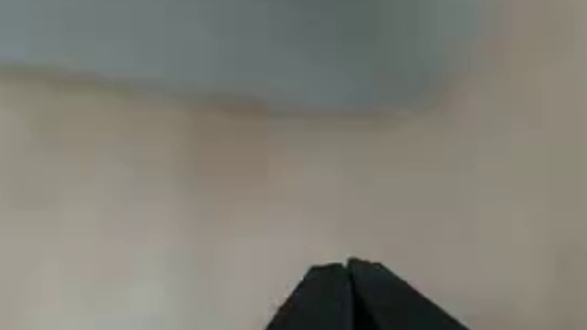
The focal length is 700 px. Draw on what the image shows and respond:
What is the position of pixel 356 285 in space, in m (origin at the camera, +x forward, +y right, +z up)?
(0.096, 0.008, -0.016)

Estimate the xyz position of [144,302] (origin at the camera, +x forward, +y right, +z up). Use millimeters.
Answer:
(127, -27, -25)

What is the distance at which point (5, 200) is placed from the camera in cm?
14.1

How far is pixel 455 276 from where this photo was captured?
0.12 meters

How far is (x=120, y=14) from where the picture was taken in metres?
0.10

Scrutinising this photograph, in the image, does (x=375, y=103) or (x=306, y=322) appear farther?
(x=375, y=103)

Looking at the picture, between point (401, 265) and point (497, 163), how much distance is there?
0.02m

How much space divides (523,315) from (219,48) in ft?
0.21

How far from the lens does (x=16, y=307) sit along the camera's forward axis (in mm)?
133

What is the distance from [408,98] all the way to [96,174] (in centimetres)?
6.2

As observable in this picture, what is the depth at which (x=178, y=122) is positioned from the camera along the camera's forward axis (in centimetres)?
13.8

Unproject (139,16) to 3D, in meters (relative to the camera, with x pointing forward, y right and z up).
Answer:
(0.104, -0.023, 0.022)

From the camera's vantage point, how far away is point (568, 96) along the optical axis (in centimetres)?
12.2

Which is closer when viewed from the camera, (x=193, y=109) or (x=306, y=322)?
(x=306, y=322)

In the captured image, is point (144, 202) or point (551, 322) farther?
point (144, 202)

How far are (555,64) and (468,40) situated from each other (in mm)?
16

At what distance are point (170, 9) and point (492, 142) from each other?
2.36 inches

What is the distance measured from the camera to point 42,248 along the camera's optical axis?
0.14m

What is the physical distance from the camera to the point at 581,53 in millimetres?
124

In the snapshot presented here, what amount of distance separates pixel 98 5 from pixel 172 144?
0.04 meters

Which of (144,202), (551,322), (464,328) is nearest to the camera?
(464,328)

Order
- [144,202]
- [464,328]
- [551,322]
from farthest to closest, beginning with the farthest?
[144,202], [551,322], [464,328]

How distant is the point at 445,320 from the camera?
3.31 inches
